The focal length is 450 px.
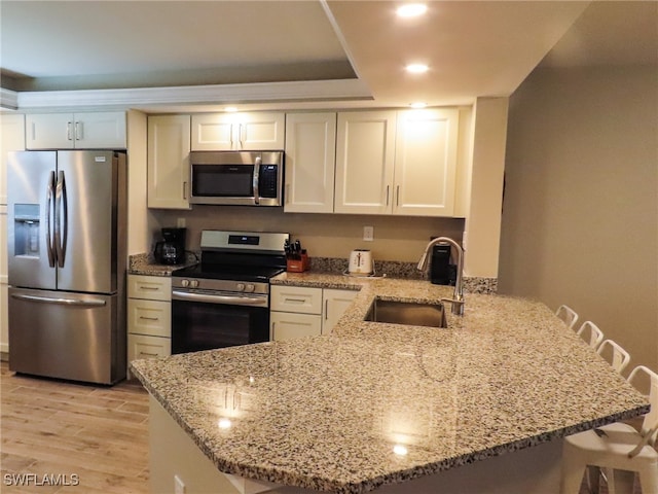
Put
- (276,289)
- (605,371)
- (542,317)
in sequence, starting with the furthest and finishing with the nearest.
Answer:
(276,289) → (542,317) → (605,371)

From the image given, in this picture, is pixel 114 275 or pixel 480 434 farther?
pixel 114 275

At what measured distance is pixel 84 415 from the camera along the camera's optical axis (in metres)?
3.02

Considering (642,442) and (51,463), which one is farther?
(51,463)

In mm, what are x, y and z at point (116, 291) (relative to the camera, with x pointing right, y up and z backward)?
(-1636, -345, -3467)

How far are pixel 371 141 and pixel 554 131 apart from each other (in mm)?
1348

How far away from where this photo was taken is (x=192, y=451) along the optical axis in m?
1.22

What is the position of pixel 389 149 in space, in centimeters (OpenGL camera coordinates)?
(44, 71, -327)

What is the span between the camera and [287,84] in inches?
123

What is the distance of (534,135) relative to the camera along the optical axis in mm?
3340

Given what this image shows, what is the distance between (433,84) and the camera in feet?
8.33

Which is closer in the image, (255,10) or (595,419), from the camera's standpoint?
(595,419)

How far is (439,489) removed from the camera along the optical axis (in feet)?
4.00

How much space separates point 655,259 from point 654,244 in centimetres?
11

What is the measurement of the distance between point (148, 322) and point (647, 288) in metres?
3.72

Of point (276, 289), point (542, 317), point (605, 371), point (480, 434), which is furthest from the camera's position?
point (276, 289)

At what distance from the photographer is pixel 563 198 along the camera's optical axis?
3.33 meters

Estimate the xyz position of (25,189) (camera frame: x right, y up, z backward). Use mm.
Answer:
(-2375, 446, -3518)

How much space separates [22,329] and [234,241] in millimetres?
1828

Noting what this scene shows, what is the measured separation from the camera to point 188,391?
4.03ft

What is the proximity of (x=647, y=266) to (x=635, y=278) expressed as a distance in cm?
11

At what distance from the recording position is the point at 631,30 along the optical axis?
8.15ft

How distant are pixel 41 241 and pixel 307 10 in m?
2.70
